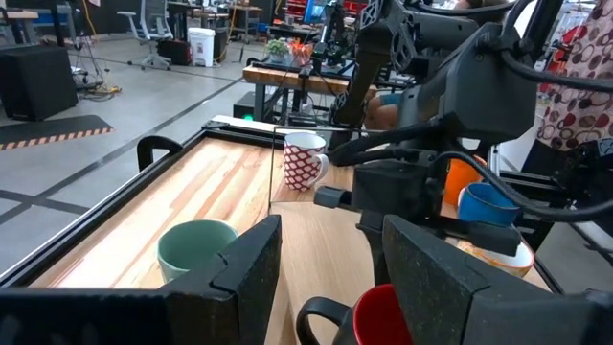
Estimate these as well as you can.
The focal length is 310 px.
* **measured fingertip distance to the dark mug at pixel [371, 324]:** 17 cm
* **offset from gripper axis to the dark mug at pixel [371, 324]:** 4 cm right, then 14 cm down
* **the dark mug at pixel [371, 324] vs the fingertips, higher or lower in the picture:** lower
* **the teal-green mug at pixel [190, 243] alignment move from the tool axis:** 16 cm left, then 16 cm down
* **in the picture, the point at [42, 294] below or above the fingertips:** below
